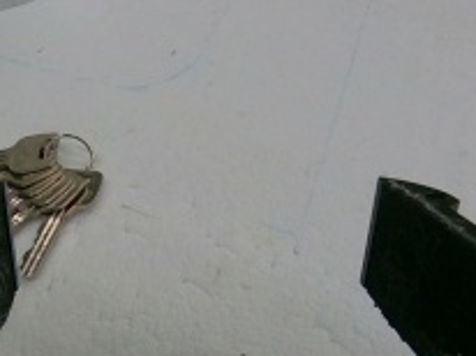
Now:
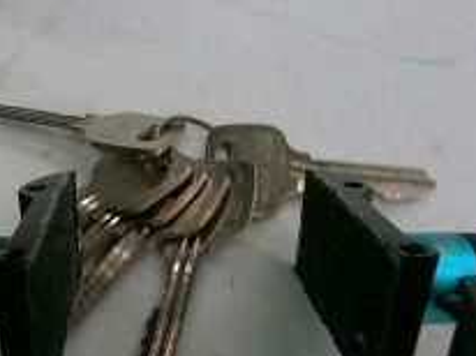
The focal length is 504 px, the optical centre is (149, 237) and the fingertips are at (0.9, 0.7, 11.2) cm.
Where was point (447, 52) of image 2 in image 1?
[142, 82]
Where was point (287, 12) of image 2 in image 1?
[58, 68]
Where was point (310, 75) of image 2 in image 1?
[69, 100]
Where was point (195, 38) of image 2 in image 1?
[2, 85]
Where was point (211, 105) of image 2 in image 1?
[9, 120]
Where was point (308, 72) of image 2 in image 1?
[68, 99]
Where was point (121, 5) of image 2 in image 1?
out of view
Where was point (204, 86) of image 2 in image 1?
[5, 110]
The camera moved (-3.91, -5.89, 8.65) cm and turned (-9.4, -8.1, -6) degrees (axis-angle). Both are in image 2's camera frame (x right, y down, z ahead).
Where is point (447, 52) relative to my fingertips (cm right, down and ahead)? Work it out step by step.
In image 1: (142, 82)
Lens distortion: small
With the camera's turn undone = (142, 82) rotated by (9.4, 8.1, 6) degrees = (238, -12)
Shift in x = 238 - 447 = -209 px
Pixels from centre = 238 - 149 = 89 px
Depth = (focal length * move right - pixels from centre * move ahead) / shift = (504 * (-3.91) - 89 * 8.65) / (-209) = (-1970.64 - 769.85) / (-209) = -2740.49 / (-209) = 13.1 cm
Right of the camera = (x - centre x) * depth / focal length = (447 - 149) * 13.1 / 504 = 7.7 cm
Down from the camera = (y - centre y) * depth / focal length = (52 - 237) * 13.1 / 504 = -4.8 cm
From the fingertips = (right, down, depth) - fingertips = (7.7, -4.8, 13.1) - (0.9, 0.7, 11.2) = (6.8, -5.5, 1.9) cm
Between the fingers? no
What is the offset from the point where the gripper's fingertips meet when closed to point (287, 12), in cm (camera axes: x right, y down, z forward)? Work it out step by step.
In image 1: (58, 68)
Lens distortion: small
With the camera's turn undone = (58, 68) rotated by (9.4, 8.1, 6) degrees = (150, -33)
Shift in x = 150 - 287 = -137 px
Pixels from centre = 150 - 149 = 1 px
Depth = (focal length * move right - pixels from centre * move ahead) / shift = (504 * (-3.91) - 1 * 8.65) / (-137) = (-1970.64 - 8.65) / (-137) = -1979.29 / (-137) = 14.4 cm
Right of the camera = (x - centre x) * depth / focal length = (287 - 149) * 14.4 / 504 = 3.9 cm
Down from the camera = (y - centre y) * depth / focal length = (12 - 237) * 14.4 / 504 = -6.4 cm
From the fingertips = (right, down, depth) - fingertips = (3.9, -6.4, 14.4) - (0.9, 0.7, 11.2) = (3.0, -7.1, 3.2) cm
Between the fingers? no
